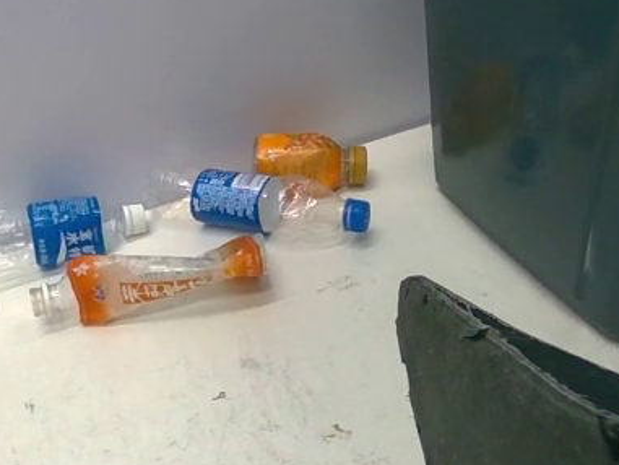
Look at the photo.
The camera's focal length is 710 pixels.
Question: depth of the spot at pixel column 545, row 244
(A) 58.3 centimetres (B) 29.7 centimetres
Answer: A

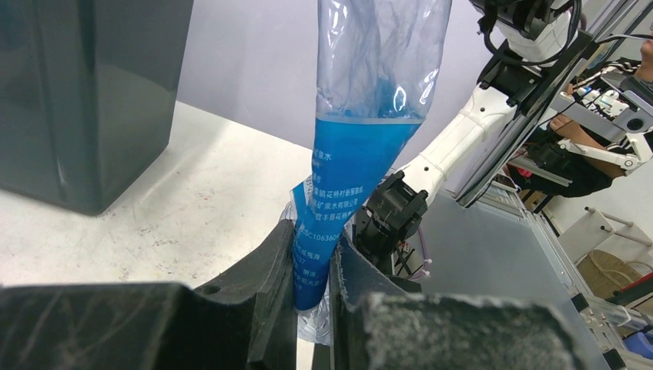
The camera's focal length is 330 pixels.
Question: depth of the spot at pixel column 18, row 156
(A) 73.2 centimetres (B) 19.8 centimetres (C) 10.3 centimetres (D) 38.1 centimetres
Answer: D

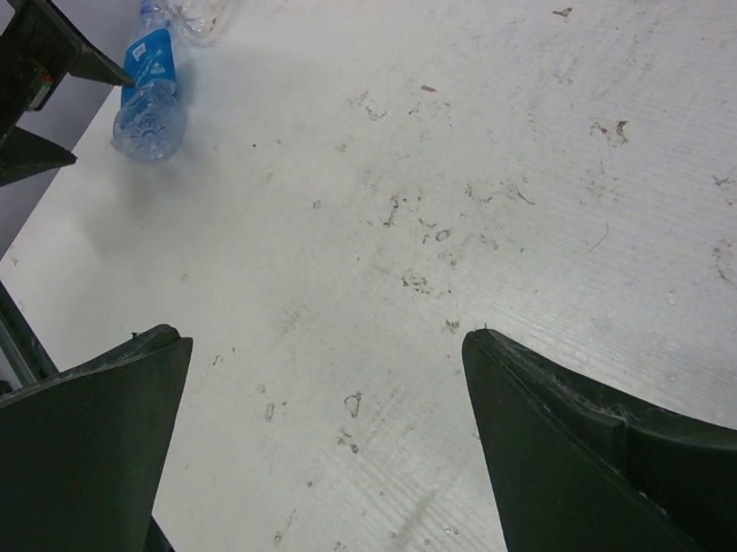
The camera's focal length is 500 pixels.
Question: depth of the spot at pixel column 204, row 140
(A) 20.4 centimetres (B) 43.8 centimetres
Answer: B

